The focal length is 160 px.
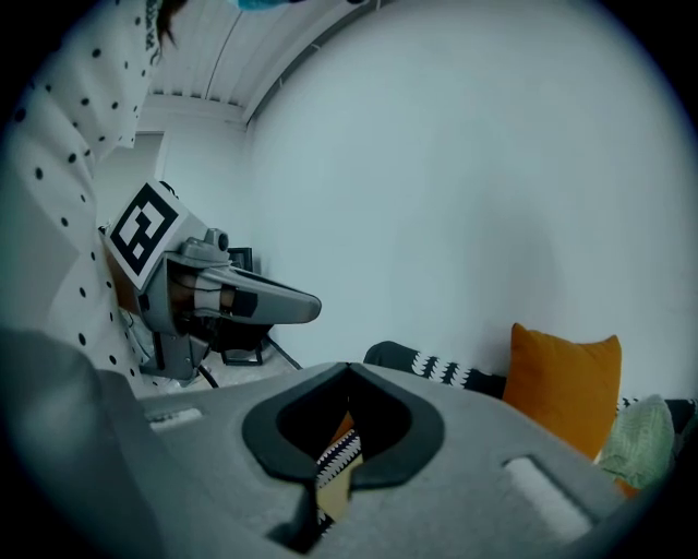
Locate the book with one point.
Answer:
[334,494]

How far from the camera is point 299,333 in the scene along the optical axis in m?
1.067

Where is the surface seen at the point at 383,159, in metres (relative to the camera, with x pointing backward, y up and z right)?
(-0.514, 0.434, 0.111)

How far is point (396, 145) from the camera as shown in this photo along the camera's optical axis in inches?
18.60

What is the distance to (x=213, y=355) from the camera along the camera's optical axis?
1.195 meters

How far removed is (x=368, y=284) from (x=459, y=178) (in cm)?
46.3

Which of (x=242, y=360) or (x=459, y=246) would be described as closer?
(x=459, y=246)

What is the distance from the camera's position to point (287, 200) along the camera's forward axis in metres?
0.976

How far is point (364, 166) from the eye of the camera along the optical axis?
57.0 centimetres

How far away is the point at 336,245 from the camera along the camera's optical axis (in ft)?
2.370

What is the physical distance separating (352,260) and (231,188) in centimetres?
182.8

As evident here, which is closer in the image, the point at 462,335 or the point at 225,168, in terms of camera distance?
the point at 462,335

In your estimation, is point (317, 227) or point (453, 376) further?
point (317, 227)

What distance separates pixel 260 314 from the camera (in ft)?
0.388

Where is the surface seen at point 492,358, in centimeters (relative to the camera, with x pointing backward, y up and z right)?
(-36.1, -22.1, 39.7)

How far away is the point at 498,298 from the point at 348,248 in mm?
546

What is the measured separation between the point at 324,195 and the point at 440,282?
634mm

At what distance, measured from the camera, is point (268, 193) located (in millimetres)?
1169
